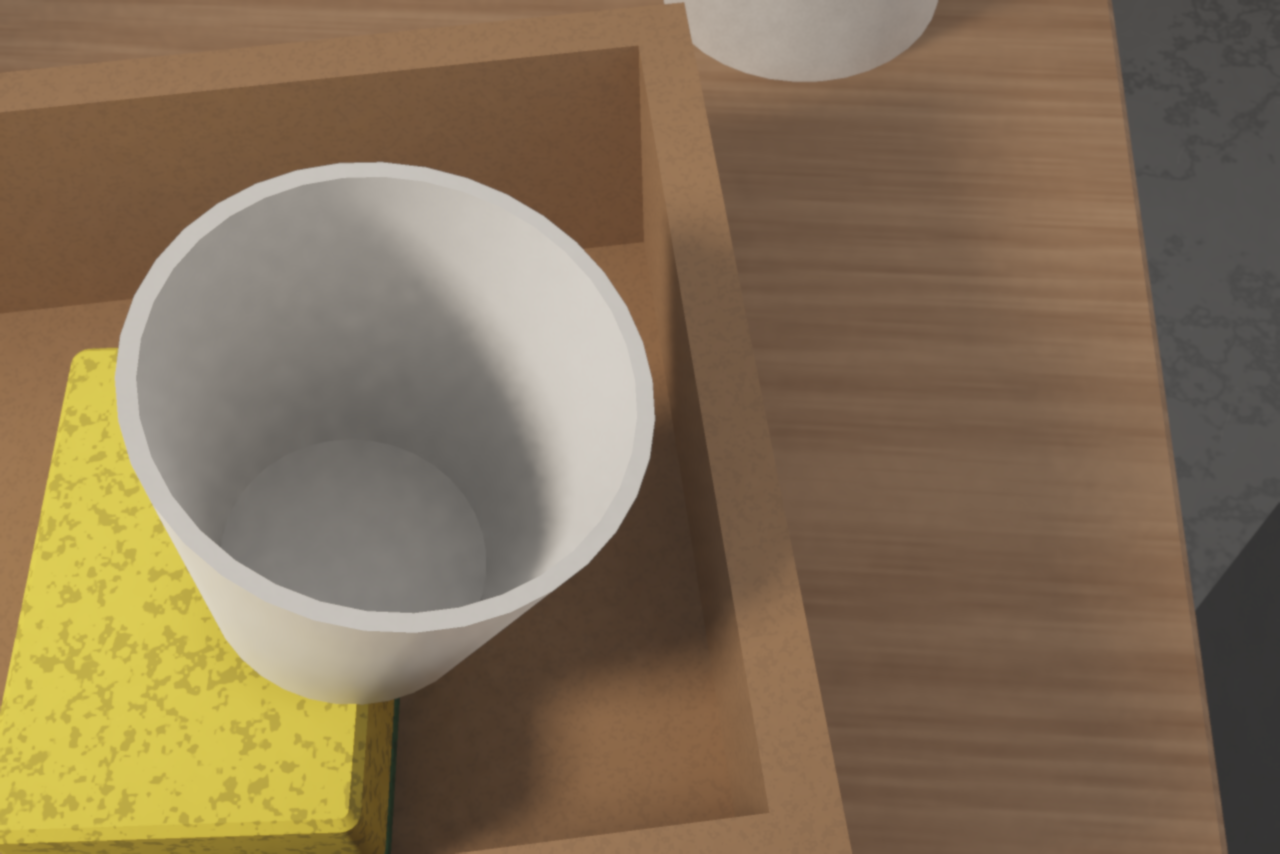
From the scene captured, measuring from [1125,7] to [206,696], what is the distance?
5.204 feet

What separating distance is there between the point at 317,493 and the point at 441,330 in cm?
4.8

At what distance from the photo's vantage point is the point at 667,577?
34.0 centimetres

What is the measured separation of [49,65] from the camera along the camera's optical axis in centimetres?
43.2

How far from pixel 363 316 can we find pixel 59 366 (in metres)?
0.136

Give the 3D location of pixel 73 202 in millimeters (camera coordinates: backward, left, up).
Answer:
(-349, 136, 54)

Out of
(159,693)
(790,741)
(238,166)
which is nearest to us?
(790,741)

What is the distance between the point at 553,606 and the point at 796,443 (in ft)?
0.243

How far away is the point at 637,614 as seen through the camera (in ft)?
1.100

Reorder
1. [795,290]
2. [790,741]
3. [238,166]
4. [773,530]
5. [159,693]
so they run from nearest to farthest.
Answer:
[790,741] → [773,530] → [159,693] → [238,166] → [795,290]

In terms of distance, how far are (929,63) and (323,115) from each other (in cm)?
18.5

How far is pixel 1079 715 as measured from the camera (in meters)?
0.324

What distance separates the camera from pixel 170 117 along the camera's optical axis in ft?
1.081

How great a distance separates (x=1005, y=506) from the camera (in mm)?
351

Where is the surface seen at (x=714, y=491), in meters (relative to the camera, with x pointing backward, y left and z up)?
(-0.270, -0.014, -0.012)

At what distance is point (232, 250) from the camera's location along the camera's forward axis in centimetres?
24.5

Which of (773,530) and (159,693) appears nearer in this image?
(773,530)

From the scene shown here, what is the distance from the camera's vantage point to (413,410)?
0.300 m

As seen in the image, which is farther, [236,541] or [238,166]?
[238,166]

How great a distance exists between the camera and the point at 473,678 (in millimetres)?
328

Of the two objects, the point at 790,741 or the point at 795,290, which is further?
the point at 795,290

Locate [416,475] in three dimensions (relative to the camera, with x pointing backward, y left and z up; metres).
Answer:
(-0.309, 0.048, -0.010)
